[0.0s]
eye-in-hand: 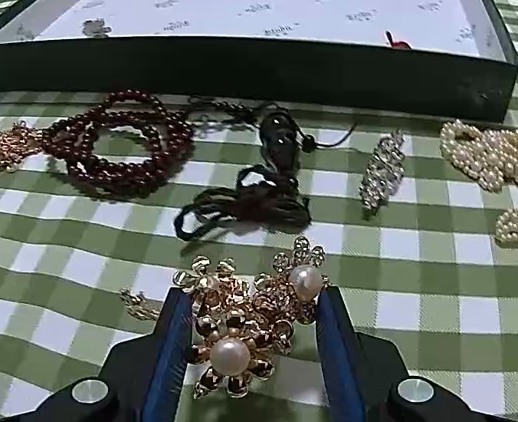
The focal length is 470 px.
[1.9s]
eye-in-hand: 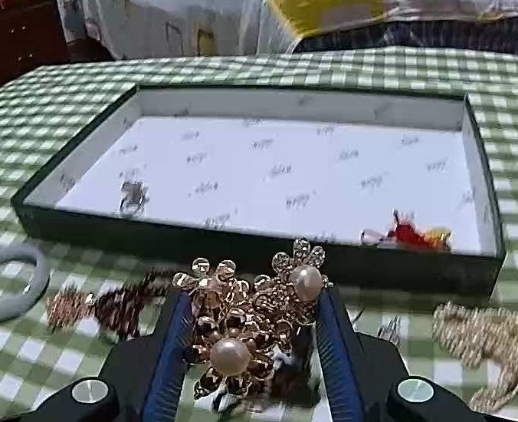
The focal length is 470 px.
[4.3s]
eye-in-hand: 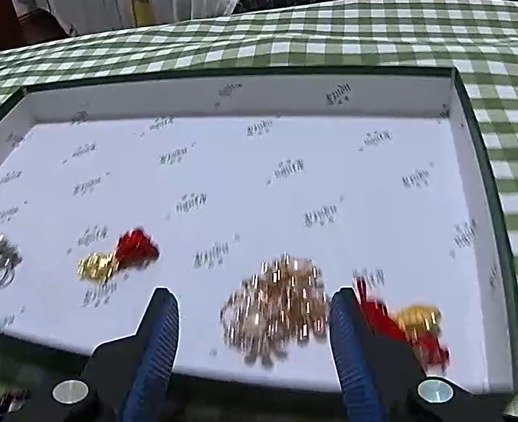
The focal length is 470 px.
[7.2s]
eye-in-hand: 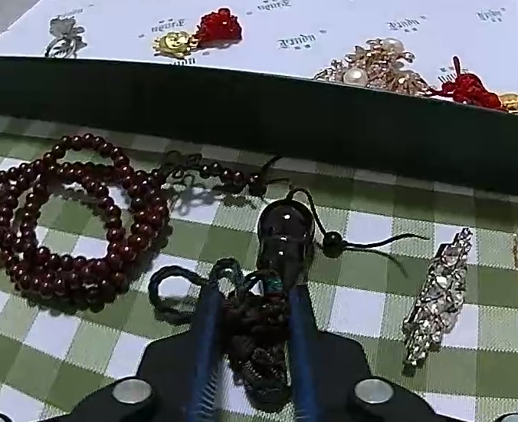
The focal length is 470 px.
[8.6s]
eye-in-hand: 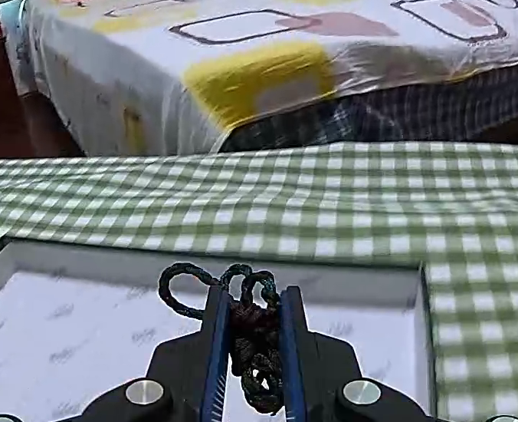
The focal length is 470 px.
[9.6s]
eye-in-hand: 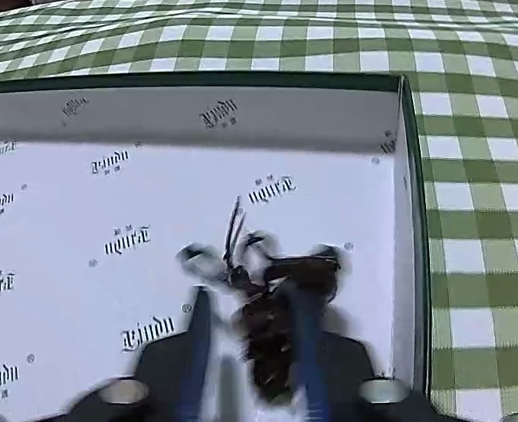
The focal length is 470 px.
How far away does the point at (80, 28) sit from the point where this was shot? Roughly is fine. 32 centimeters.
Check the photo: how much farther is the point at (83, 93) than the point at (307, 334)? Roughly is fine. That's about 10 centimeters.
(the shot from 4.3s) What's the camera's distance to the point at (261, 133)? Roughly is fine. I'd estimate 30 centimeters.
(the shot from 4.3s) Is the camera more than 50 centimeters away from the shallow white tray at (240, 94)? no
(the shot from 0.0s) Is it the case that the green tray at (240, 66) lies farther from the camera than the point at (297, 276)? yes
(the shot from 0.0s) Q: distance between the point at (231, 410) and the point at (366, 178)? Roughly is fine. I'd say 10 centimeters.
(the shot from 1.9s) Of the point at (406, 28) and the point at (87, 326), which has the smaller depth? The point at (87, 326) is nearer the lens.
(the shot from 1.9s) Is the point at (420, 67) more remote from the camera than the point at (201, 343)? yes
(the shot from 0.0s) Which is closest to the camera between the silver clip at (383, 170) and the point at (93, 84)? That's the silver clip at (383, 170).
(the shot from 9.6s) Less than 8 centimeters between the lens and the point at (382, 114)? no
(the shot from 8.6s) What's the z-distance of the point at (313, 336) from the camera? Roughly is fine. It's roughly 10 centimeters from the lens.
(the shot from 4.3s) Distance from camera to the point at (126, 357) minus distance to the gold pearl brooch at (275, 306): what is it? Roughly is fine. I'd say -11 centimeters.
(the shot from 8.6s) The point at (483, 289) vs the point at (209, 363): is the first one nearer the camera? no
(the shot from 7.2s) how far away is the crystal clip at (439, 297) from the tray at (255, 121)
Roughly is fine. Approximately 8 centimeters.
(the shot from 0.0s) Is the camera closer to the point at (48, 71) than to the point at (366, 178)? no
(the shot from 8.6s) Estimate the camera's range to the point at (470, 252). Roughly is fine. Roughly 33 centimeters.
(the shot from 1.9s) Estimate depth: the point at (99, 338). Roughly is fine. Roughly 25 centimeters from the viewpoint.
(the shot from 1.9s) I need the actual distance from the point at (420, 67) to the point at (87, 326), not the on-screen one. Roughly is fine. My estimate is 50 centimeters.
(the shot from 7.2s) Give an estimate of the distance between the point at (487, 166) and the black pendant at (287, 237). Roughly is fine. My estimate is 7 centimeters.
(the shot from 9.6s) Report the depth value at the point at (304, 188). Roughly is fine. Close to 18 centimeters.
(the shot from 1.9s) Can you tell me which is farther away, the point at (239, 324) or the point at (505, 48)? Looks like the point at (505, 48).
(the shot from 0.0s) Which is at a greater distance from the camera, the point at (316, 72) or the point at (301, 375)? It's the point at (316, 72).
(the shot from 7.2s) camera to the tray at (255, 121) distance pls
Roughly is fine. Close to 16 centimeters.
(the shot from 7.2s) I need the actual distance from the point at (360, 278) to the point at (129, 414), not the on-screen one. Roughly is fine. Around 8 centimeters.
